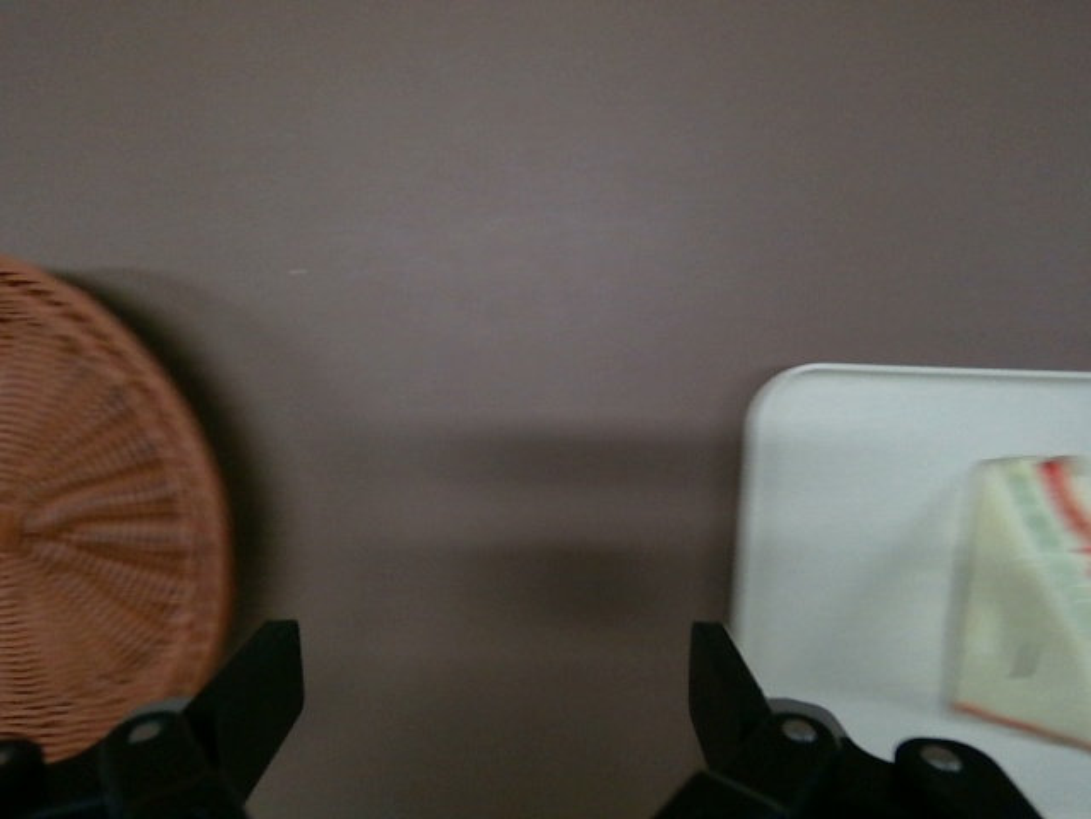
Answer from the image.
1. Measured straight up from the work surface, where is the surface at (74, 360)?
About 1.5 centimeters
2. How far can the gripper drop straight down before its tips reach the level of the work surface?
About 19.9 centimeters
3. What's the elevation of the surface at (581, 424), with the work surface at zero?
About 0.0 centimeters
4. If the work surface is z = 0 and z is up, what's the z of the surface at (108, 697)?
About 1.9 centimeters
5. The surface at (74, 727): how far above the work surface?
About 2.3 centimeters
